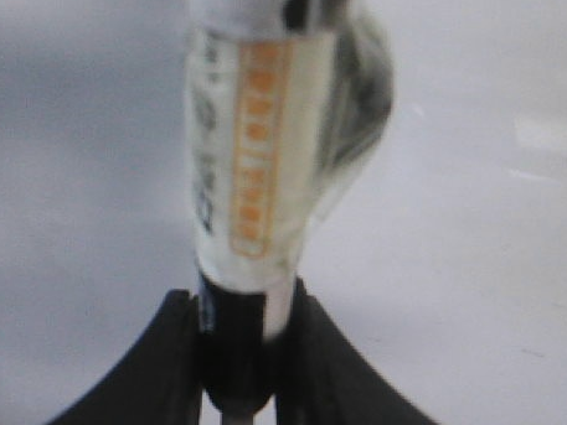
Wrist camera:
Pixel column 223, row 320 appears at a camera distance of 10.0 cm.
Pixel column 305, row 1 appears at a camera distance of 6.9 cm.
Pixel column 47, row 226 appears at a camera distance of 17.5 cm.
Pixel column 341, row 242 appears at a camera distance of 17.0 cm.
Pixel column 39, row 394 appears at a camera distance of 26.0 cm.
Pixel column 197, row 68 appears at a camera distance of 7.4 cm.
